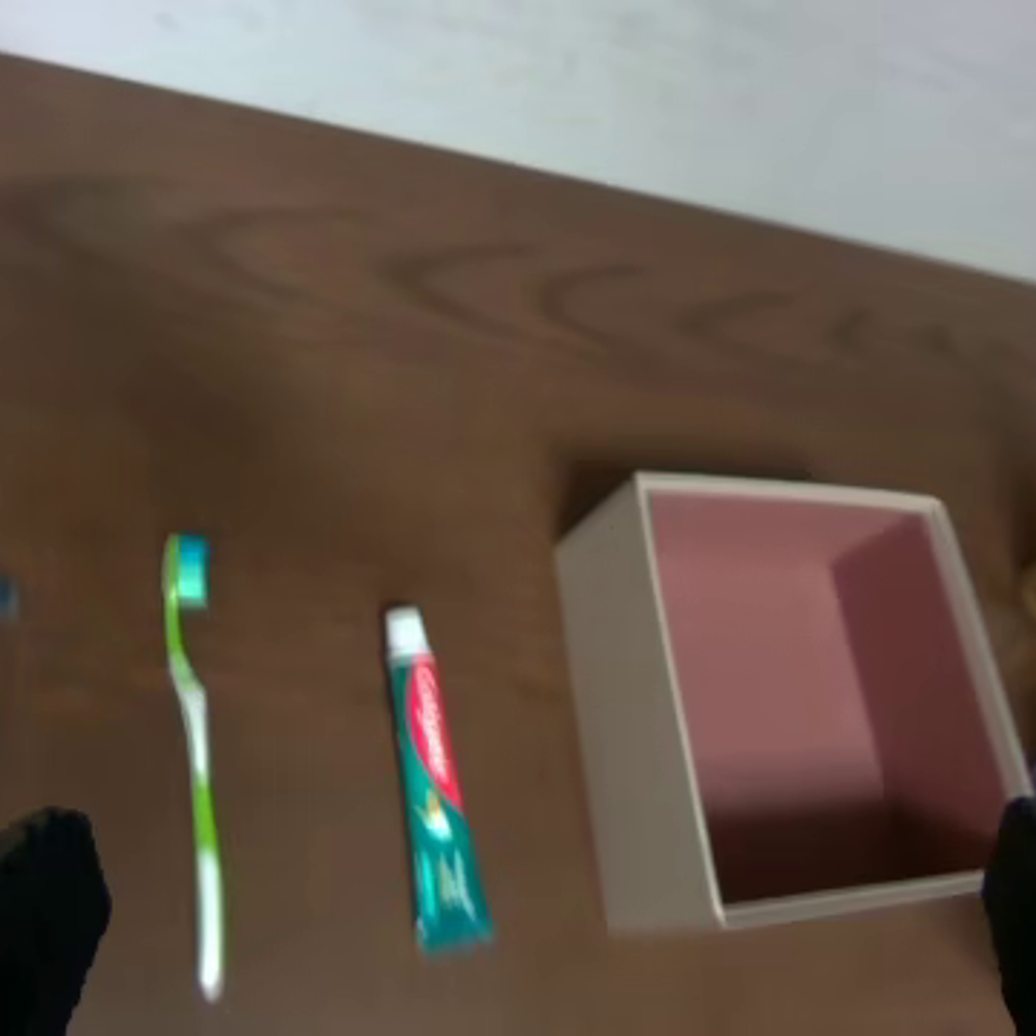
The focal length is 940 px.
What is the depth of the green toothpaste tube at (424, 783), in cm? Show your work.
Actual size ≈ 15.0 cm
Edge pixels: (390, 611), (458, 947)
Size in pixels = √((458 − 390)² + (947 − 611)²) = 343 px
Distance = focal length × actual size ÷ size in pixels = 940 × 15.0 ÷ 343 = 41.1 cm
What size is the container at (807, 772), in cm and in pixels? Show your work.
Actual size ≈ 20.2 cm
Edge pixels: (766, 483), (825, 916)
Size in pixels = √((825 − 766)² + (916 − 483)²) = 437 px
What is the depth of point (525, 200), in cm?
61.6
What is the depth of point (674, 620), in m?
0.522
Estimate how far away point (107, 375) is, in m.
0.450
